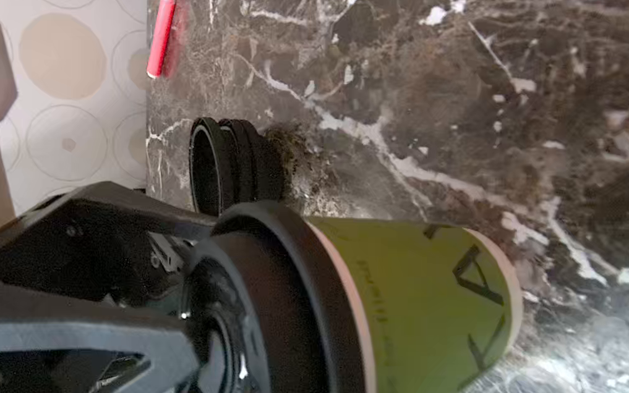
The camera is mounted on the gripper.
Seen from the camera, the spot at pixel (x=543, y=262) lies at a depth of 16 cm.
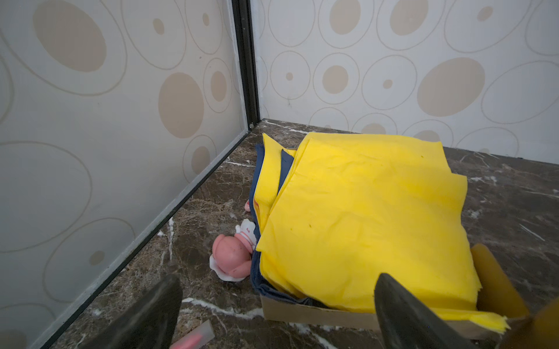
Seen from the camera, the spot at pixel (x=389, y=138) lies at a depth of 30 cm.
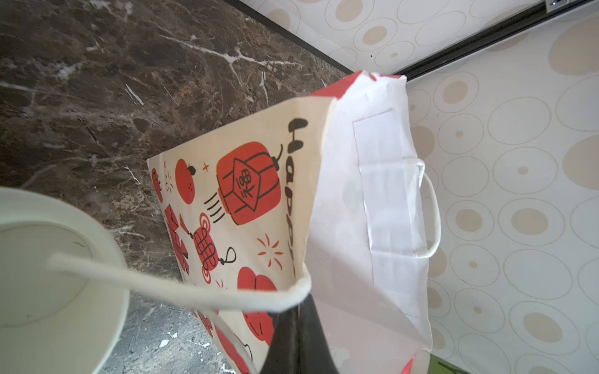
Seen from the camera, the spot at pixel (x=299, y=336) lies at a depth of 7 cm.
